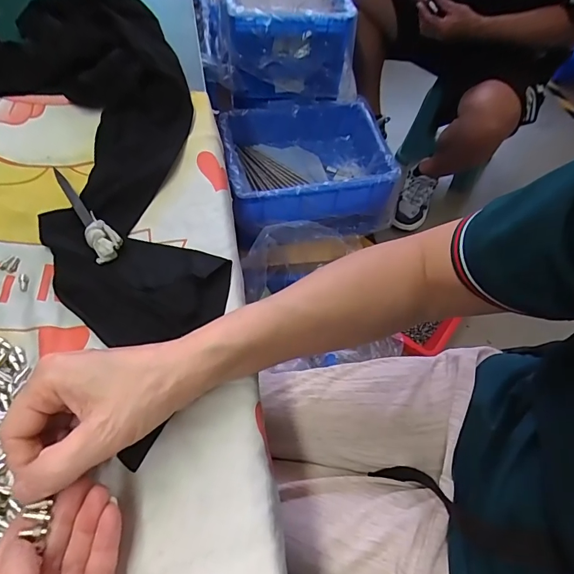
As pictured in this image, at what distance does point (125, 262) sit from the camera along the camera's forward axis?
0.32 metres

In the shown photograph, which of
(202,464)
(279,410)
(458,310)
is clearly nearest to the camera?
(202,464)

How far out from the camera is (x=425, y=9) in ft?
3.08

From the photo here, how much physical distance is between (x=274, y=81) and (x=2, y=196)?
0.88 metres

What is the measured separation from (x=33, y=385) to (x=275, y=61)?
1.04 metres

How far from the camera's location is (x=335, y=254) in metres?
1.13

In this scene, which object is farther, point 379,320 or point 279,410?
point 279,410

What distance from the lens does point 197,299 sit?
0.30 m

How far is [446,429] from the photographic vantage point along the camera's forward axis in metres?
0.44

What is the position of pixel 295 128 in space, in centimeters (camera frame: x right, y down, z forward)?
(2.3, -43.7, 114.9)

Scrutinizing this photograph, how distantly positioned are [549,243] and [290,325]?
0.508ft

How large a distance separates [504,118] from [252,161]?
2.047ft

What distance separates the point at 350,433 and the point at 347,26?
960 mm

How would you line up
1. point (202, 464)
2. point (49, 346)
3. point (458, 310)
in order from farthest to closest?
point (458, 310)
point (49, 346)
point (202, 464)

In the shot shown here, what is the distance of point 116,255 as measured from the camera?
0.32 m

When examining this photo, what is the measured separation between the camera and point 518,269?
24.8 cm

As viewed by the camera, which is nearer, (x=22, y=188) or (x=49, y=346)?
(x=49, y=346)

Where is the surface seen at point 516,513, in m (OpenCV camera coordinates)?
(0.185, 0.183, 0.337)

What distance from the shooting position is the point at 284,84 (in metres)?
1.09

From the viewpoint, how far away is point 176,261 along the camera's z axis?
12.93 inches

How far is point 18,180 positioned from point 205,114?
18.3 centimetres

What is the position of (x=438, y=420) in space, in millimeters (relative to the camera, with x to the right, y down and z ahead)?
(161, 142, 443)

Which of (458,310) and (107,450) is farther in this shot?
(458,310)
